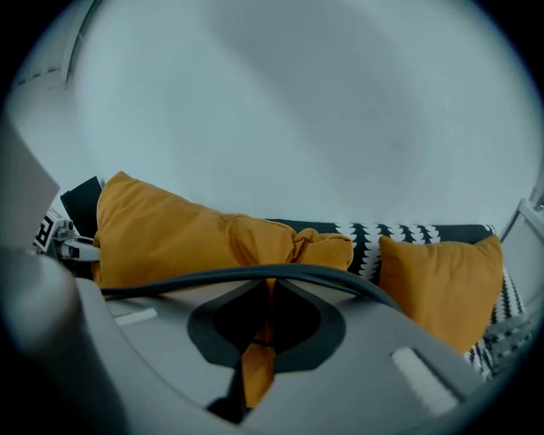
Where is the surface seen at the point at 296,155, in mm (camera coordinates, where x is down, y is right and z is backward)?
(-115, 46, -231)

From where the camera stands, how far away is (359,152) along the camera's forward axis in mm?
196

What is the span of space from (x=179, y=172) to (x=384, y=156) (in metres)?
0.497

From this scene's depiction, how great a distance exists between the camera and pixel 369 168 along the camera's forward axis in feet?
0.677

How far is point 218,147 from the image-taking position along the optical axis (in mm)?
254

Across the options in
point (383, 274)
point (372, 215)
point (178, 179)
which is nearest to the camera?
point (383, 274)

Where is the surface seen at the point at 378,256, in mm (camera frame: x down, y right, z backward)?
(92, 236, -231)

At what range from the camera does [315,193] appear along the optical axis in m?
0.267

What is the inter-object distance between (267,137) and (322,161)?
115mm

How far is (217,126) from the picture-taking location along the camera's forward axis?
22.6 cm

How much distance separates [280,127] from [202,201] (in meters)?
0.292

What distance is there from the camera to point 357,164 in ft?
0.687

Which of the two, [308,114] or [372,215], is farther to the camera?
[372,215]

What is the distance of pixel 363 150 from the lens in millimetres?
192

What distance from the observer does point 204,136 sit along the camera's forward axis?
0.244 m

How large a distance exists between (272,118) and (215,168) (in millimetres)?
174
